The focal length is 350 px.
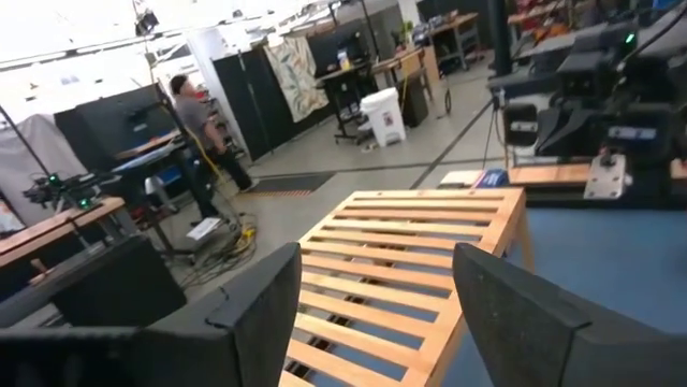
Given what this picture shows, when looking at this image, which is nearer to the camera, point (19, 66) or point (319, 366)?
point (319, 366)

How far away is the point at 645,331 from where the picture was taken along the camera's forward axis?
0.048 meters

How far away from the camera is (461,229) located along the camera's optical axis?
1.192ft

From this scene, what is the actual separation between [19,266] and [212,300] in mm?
3253

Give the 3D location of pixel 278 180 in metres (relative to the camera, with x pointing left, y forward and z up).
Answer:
(0.851, 4.356, 0.210)

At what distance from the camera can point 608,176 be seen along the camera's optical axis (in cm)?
61.2

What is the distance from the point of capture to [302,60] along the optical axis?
556.6cm

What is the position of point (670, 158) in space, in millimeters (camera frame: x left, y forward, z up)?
(-468, 497, 55)

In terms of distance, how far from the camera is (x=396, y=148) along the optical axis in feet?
12.792

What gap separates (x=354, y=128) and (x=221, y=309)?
5.014 m

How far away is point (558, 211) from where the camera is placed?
61.0 centimetres

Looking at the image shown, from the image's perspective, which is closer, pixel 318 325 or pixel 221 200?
pixel 318 325

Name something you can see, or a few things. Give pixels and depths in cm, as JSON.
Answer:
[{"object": "slats", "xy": [397, 273], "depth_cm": 33.3}]

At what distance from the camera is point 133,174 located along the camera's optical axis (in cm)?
288.0

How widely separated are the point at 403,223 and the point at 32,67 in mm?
5542

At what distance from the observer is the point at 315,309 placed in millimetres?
335

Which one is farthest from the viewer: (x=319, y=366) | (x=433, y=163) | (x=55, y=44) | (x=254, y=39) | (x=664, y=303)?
(x=254, y=39)

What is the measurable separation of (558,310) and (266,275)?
60 millimetres
